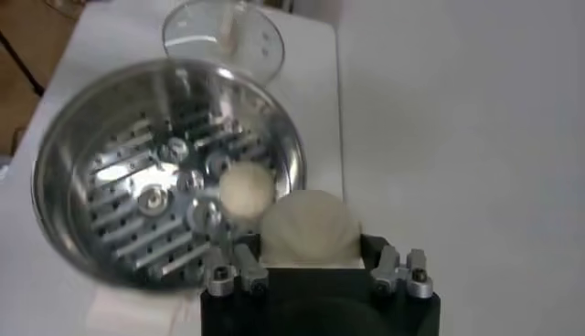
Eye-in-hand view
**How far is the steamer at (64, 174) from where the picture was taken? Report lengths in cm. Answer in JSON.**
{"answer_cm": 35.5}

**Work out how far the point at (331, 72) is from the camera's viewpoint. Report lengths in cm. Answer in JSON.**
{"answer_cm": 77.1}

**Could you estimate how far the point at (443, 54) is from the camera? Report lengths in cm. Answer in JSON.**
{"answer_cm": 36.4}

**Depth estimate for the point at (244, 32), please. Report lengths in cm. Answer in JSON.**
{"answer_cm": 74.8}

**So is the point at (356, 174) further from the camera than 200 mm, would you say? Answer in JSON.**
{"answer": true}

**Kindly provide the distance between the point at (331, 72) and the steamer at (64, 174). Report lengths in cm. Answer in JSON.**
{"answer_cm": 60.9}

